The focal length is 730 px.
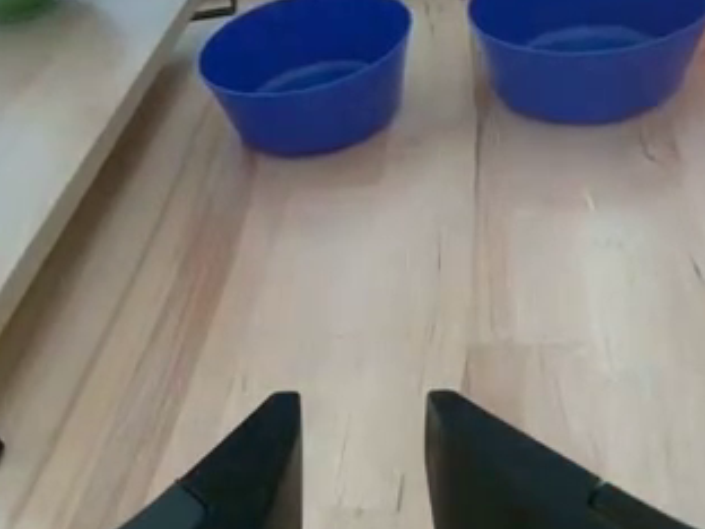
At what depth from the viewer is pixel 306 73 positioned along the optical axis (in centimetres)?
46.6

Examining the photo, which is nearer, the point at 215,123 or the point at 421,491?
the point at 421,491

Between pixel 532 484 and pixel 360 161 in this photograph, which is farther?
pixel 360 161

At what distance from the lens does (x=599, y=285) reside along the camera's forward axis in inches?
11.92

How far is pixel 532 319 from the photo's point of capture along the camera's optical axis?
295 mm

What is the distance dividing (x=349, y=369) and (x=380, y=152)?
14.8 cm

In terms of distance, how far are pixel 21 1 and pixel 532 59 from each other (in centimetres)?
35.4

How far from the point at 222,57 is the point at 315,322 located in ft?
0.648

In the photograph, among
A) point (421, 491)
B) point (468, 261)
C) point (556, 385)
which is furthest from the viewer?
point (468, 261)

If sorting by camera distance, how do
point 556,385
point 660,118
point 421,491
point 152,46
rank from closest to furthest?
point 421,491
point 556,385
point 660,118
point 152,46

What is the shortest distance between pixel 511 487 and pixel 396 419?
0.653ft

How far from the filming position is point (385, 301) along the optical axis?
1.033 feet

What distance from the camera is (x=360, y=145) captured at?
15.90 inches

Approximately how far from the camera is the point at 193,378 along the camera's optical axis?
0.299m

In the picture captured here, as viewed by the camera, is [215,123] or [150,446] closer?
[150,446]

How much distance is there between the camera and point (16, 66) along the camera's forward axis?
1.492 feet

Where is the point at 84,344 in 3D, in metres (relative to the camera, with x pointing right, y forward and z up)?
(-0.122, 0.325, -0.037)

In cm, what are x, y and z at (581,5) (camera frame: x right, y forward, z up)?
(13.0, 43.4, 14.7)

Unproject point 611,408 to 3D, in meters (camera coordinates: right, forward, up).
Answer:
(0.090, 0.259, -0.050)

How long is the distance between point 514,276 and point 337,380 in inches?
3.46

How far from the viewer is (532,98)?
383 millimetres

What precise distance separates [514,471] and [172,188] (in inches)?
13.94

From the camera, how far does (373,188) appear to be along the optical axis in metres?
0.374
